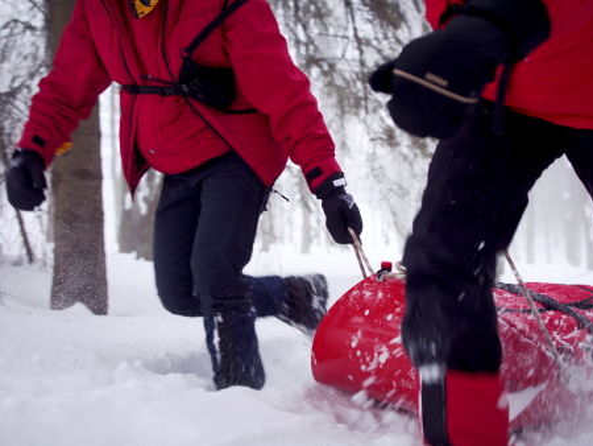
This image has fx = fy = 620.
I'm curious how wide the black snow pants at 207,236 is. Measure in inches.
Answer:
~19.5 in
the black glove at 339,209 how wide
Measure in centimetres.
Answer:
~11.0 cm
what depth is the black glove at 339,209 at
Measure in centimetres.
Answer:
~212.2 cm
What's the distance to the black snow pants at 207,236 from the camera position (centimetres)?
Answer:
~213.2 cm
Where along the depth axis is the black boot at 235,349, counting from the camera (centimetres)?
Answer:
~211.0 cm
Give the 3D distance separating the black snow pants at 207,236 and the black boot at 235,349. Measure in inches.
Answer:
~15.5 in
